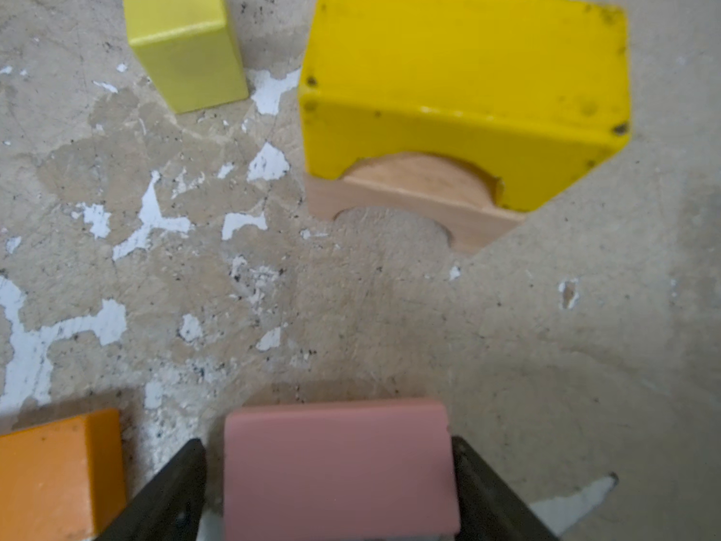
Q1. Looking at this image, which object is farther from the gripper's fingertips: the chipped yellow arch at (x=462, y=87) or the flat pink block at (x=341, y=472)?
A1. chipped yellow arch

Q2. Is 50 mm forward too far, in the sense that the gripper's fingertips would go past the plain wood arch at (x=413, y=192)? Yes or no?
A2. Yes.

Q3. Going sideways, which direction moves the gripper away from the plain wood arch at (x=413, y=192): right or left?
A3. left

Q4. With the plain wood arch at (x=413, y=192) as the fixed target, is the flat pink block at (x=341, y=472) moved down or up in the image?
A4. up

